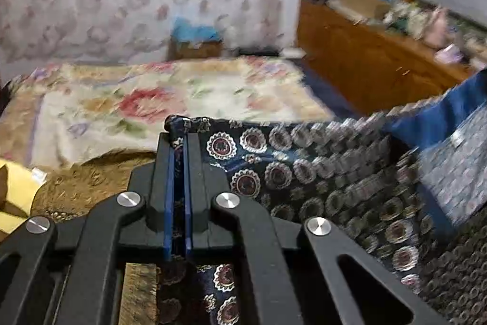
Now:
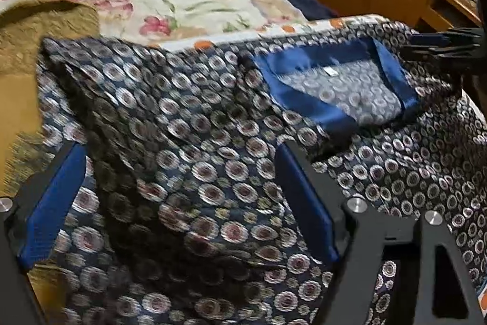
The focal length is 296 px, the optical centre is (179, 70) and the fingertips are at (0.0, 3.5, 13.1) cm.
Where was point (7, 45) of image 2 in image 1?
[109, 182]
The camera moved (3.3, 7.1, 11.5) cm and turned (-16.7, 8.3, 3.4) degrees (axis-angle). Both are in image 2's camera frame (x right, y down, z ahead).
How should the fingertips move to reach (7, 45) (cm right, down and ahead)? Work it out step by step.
Same point in image 1: (109, 182)
Lens distortion: too large to triangulate
Estimated depth: about 25.9 cm
Right of the camera: about -17.1 cm
Down from the camera: about -2.5 cm
From the fingertips = (right, down, depth) - fingertips = (-17.1, -2.5, 25.9) - (0.0, 3.5, 13.1) = (-17.1, -6.0, 12.8) cm
Would closing now pinch that exact spot? no
